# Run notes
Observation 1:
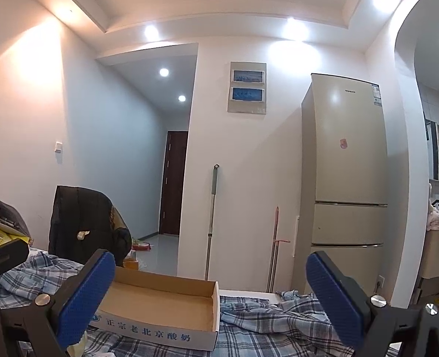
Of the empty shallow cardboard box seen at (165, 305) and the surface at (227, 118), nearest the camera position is the empty shallow cardboard box seen at (165, 305).
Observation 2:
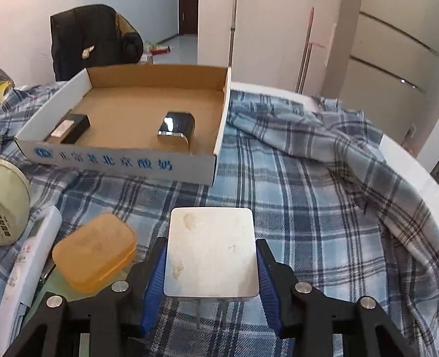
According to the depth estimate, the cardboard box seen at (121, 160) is 0.2 metres from the camera.
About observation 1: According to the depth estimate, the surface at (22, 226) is 0.5 metres from the camera.
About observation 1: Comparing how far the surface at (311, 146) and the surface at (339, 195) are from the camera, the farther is the surface at (311, 146).
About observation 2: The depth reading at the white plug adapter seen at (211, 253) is 0.1 metres.
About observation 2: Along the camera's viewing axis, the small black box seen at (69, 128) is 0.2 metres out.
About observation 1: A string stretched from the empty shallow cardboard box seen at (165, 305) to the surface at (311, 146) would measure 1.3 metres.
